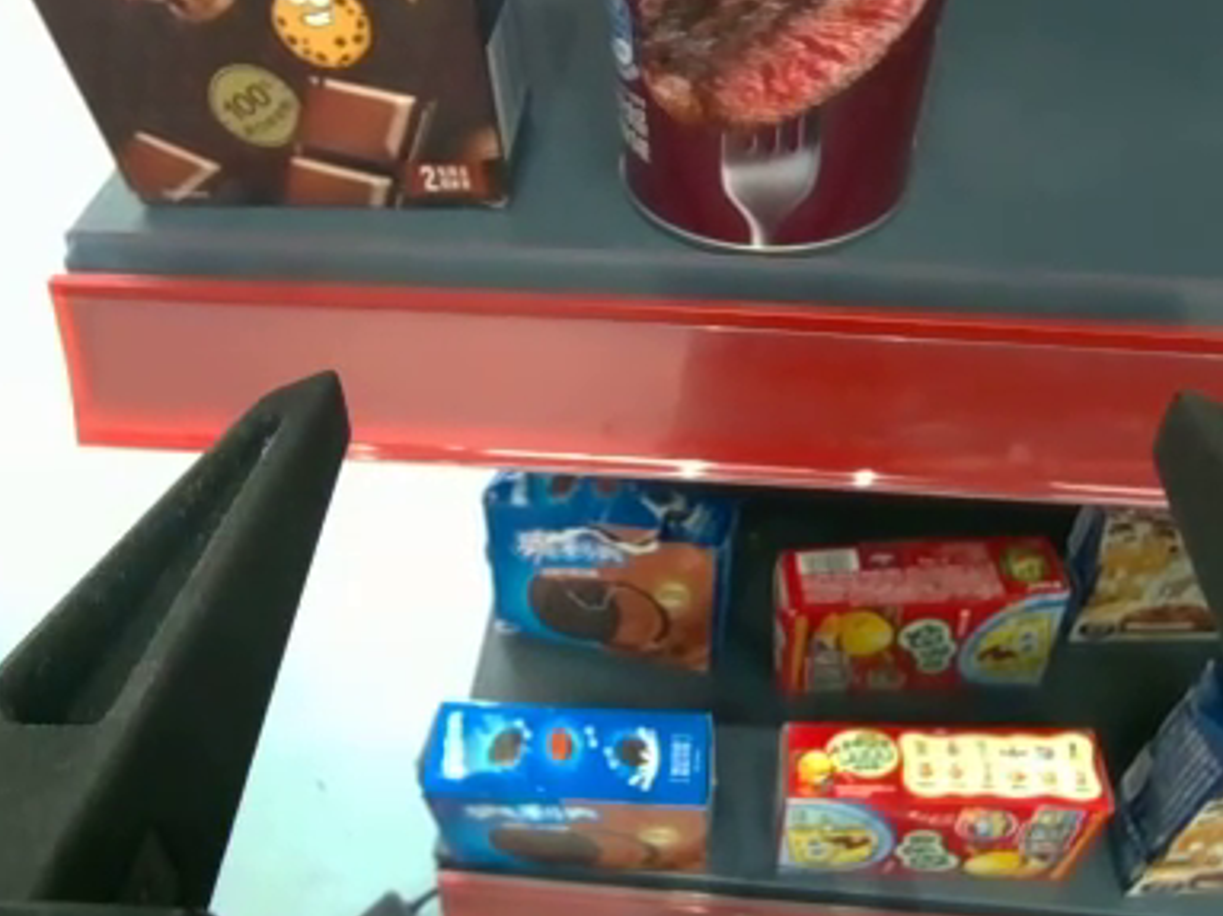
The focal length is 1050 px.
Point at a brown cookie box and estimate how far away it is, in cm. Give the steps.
Position in the image: (269, 36)
Endpoints: (59, 49), (490, 49)
Span in the image = 490 − 59 = 431 px
True span ≈ 8.9 cm
Depth = focal length × true span / span in the image = 1050 × 8.9 / 431 = 21.7 cm
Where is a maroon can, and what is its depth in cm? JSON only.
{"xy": [780, 52], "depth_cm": 18.9}
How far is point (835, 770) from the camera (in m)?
0.48
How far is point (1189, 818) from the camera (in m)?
0.46
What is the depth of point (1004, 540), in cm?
55.4
